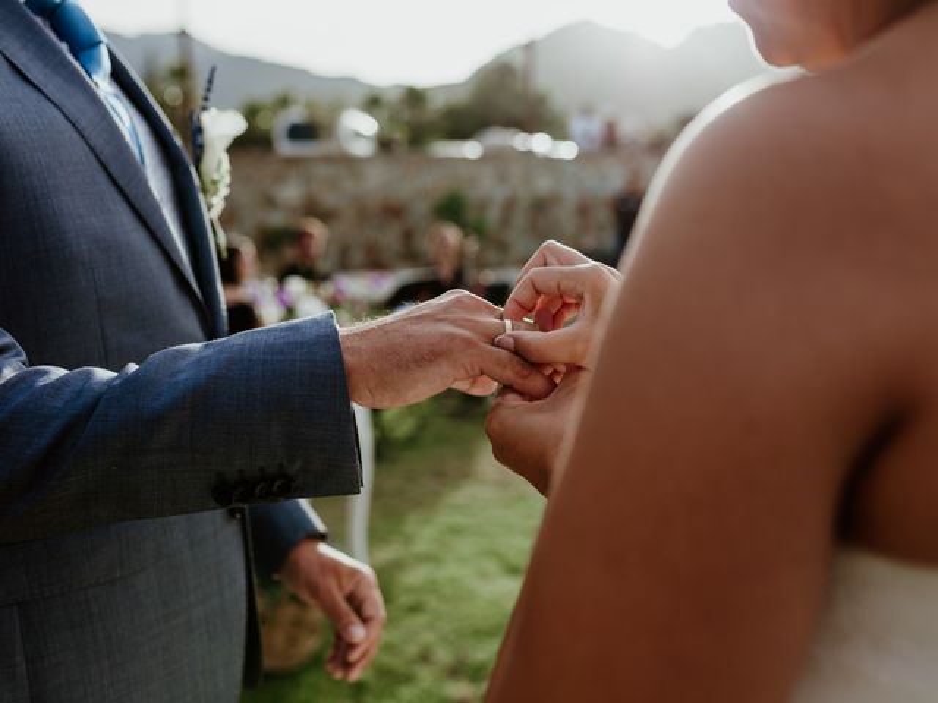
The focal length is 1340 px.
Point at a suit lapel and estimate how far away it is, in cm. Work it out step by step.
Position in the image: (182, 191)
Edges: (112, 50), (226, 331)
Span in the image = √((226 - 112)² + (331 - 50)²) = 303 px
Actual span ≈ 24.0 cm
Depth = focal length × actual span / span in the image = 1340 × 24.0 / 303 = 106.1 cm
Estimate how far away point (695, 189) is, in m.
0.636
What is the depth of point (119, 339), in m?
0.939
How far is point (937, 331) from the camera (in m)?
0.619
